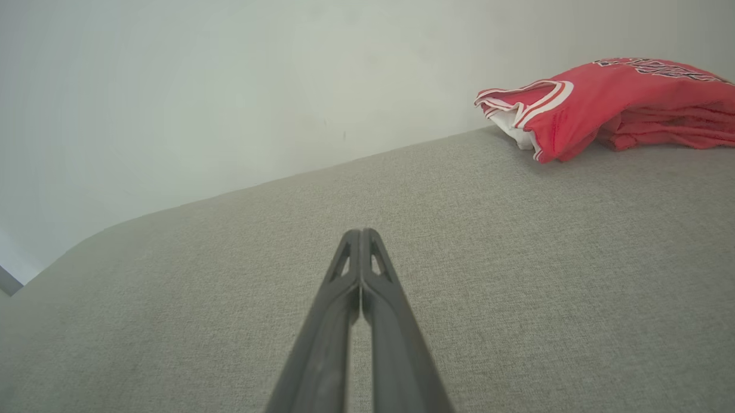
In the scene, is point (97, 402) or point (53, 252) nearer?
point (97, 402)

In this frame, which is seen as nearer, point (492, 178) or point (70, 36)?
point (492, 178)

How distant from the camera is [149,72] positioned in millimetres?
609

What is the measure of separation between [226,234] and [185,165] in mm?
447

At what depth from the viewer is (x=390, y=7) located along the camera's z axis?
1.760 ft

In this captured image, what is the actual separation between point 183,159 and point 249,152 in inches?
6.45

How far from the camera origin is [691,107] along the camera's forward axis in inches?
9.79

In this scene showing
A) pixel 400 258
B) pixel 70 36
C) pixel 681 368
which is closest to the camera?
pixel 681 368

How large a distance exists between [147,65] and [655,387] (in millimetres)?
838

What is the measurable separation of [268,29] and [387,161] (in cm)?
36.0

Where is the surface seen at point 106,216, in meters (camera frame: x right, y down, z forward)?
(-0.688, 0.025, 0.766)

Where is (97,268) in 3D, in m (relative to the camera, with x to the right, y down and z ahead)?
(-0.355, 0.081, 0.375)

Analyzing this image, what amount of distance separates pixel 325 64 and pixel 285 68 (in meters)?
0.08

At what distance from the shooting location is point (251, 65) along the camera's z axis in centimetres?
59.4

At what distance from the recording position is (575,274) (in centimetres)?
18.5

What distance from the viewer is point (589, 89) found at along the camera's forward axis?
0.27 meters

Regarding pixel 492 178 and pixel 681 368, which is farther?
pixel 492 178

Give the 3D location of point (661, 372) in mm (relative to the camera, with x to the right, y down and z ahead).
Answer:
(148, 83, 131)

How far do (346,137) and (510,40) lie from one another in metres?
0.36

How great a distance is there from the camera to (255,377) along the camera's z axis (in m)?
0.19

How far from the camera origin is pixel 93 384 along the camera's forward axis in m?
0.22

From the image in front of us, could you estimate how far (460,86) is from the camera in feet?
1.93

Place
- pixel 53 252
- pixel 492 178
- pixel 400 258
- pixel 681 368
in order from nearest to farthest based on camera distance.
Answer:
pixel 681 368 → pixel 400 258 → pixel 492 178 → pixel 53 252
